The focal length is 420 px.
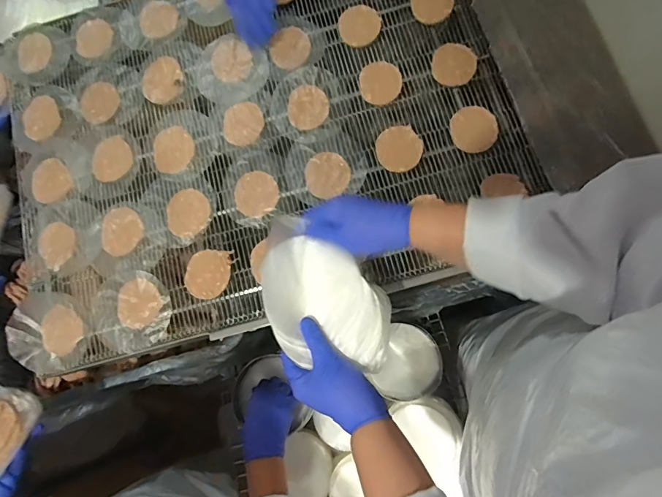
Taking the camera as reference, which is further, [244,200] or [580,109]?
[244,200]

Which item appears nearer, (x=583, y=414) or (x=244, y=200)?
(x=583, y=414)

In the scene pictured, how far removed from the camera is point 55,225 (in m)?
0.646

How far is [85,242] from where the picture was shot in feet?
2.082

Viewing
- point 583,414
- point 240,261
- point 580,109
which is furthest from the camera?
point 240,261

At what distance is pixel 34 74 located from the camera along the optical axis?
711 millimetres

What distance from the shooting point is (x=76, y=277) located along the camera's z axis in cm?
62.2

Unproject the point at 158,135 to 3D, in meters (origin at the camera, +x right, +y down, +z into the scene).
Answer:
(-0.278, -0.182, 0.670)

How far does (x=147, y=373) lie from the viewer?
2.346ft

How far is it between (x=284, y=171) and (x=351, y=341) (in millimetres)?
293

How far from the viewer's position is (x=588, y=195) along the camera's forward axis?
0.337 m

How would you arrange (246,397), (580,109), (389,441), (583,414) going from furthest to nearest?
(246,397) > (580,109) > (389,441) > (583,414)

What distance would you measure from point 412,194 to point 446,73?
0.194 metres

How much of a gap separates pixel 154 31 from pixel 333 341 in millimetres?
600

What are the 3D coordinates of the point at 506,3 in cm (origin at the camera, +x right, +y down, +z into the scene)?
(22.2, -31.0, 52.5)

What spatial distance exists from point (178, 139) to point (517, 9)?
0.511 m

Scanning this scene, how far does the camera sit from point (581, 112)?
1.472ft

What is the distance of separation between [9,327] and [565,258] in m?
0.727

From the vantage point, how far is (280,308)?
1.546 ft

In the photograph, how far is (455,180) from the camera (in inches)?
23.86

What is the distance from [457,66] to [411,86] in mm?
72

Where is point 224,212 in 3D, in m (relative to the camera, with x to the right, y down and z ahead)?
(-0.162, -0.055, 0.632)

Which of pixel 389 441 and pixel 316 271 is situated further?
pixel 316 271
